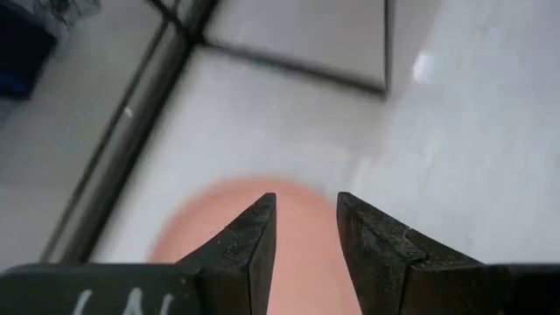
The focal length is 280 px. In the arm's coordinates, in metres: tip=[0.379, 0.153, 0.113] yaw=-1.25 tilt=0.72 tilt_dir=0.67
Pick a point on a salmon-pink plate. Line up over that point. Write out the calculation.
Salmon-pink plate: at (206, 218)
Where the gripper would land: (339, 231)
Offset right in the image ≈ -0.103 m
Offset up in the image ≈ 0.011 m
Image right, in the arm's axes = (cos(yaw), sin(yaw)) = (cos(-1.25), sin(-1.25)) = (0.315, -0.949)
Image up, in the arm's axes = (-sin(yaw), cos(yaw)) = (0.949, 0.315)
Move = offset right × image right + offset up × image up = -0.103 × (0.315, -0.949) + 0.011 × (0.949, 0.315) = (-0.022, 0.101) m
New position = tip + move = (0.379, 0.153) + (-0.022, 0.101) = (0.357, 0.254) m
Distance to move = √((-0.022)² + 0.101²) = 0.103 m
Already lined up (within 0.02 m)? 0.103 ≥ 0.02, so no
